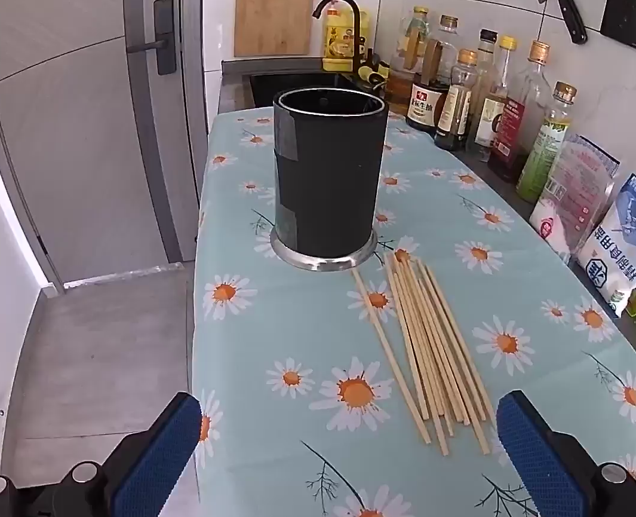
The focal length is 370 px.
[request] Camera distance of point column 497, row 141? Reply in plain English.
[reply] 0.575 meters, roughly.
[request] What distance separates point column 447, row 421 from the camera? Reply in plain English.
[reply] It's about 0.249 meters away.
[request] Distance from camera: which is greater, point column 163, row 137 or point column 283, row 123? Reply in plain English.
[reply] Point column 163, row 137.
[request] Can you tell how far point column 520, row 446 is from the camera? Reply in plain English.
[reply] About 0.084 meters.
[request] Point column 283, row 123 from point column 520, row 446, distance? Reply in plain English.
[reply] Roughly 0.296 meters in a straight line.
[request] I wonder if point column 458, row 198 is further away from the camera than point column 362, row 314.
[reply] Yep
